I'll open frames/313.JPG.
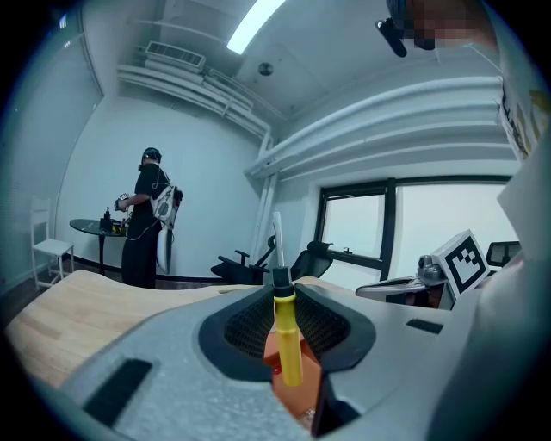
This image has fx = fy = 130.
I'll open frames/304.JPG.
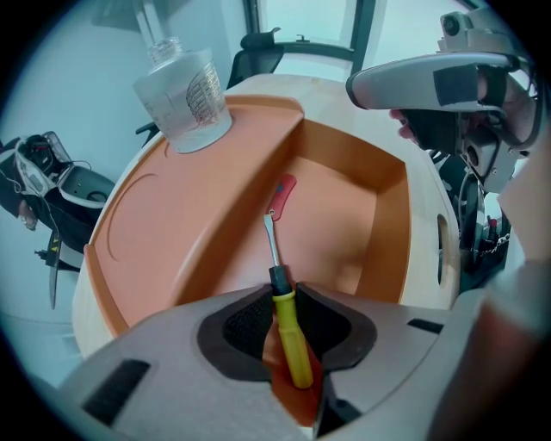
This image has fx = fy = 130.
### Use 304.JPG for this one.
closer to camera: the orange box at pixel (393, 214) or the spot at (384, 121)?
The orange box at pixel (393, 214).

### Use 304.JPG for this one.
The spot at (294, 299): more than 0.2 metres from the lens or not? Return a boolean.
False

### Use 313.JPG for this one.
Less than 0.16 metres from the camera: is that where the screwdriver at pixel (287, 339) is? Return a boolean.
True

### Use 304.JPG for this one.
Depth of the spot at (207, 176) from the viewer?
0.08 metres.

